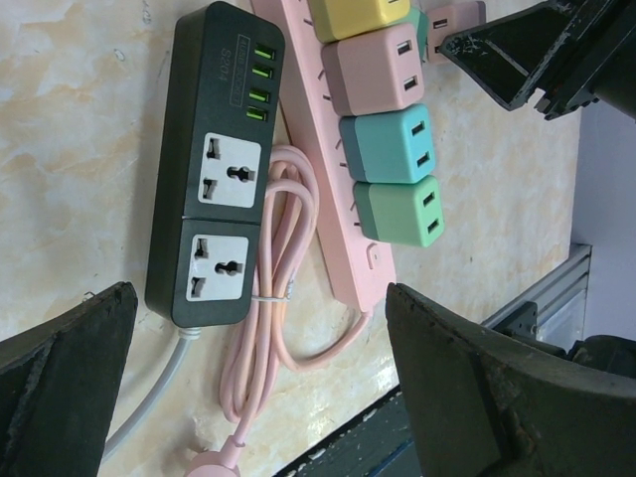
The breadth of the teal adapter at [388, 141] is about 4.9 centimetres.
Between the pink power strip at [359, 257] and the teal adapter at [388, 141], the distance is 8.6 centimetres.
From where the picture was taken, the black power strip at [227, 57] is about 20.4 centimetres away.
